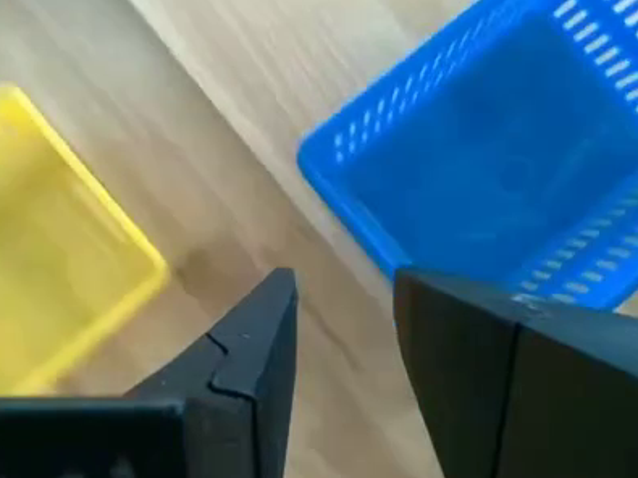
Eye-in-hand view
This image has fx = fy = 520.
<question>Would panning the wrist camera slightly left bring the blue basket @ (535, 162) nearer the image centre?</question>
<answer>No.</answer>
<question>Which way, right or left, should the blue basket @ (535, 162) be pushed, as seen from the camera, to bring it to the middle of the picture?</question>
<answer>Left.</answer>
